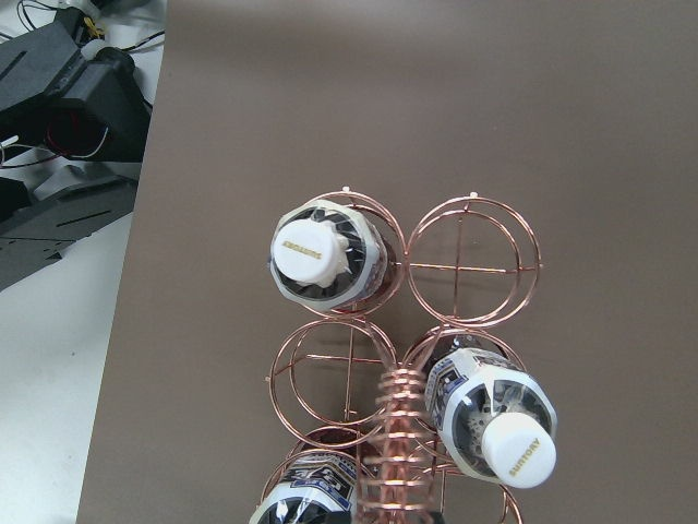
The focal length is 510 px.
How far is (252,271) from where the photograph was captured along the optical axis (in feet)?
1.504

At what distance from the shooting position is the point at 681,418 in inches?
17.51

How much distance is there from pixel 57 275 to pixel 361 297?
40.8 cm

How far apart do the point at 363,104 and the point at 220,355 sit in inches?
10.23

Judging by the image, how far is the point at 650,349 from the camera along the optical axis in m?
0.446

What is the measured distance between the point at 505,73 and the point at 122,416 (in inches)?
18.19

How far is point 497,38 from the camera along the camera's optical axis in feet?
1.466

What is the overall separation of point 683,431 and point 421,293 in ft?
0.854

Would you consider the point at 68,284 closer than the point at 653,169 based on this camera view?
No

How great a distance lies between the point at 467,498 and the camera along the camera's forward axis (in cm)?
45.4

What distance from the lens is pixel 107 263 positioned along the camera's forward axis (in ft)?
1.809

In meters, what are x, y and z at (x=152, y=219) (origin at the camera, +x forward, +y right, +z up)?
(0.461, -0.179, 0.041)

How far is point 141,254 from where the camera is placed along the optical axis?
0.462 meters

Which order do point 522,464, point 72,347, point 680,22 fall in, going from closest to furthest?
point 522,464 → point 680,22 → point 72,347

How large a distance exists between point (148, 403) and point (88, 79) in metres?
0.289

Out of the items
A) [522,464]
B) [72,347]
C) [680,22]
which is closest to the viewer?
[522,464]

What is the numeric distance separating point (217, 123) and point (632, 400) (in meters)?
0.443

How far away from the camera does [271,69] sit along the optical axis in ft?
1.494

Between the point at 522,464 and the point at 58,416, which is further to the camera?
the point at 58,416

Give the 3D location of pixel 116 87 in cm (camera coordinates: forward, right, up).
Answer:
(45.6, -21.0, 16.0)

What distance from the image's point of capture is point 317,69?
454 millimetres

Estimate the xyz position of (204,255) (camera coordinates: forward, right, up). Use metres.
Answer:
(0.460, -0.131, 0.008)
